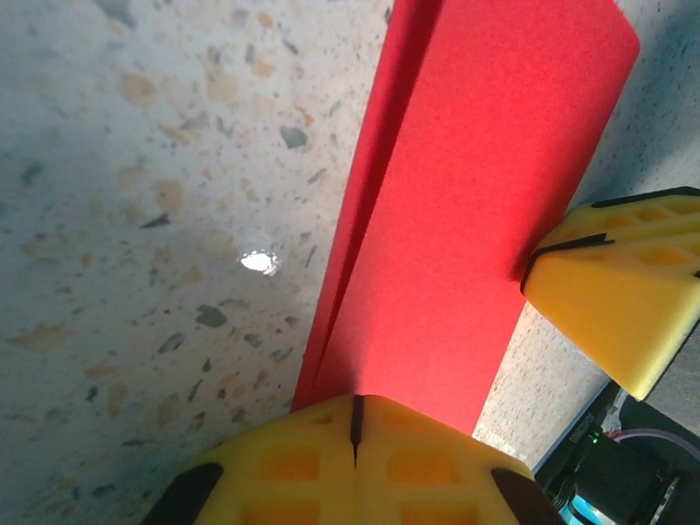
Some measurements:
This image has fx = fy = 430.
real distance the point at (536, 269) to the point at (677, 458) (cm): 38
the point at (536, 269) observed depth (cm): 12
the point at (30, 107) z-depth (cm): 4
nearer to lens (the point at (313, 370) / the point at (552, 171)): point at (313, 370)
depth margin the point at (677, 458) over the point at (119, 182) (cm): 33
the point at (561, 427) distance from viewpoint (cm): 34
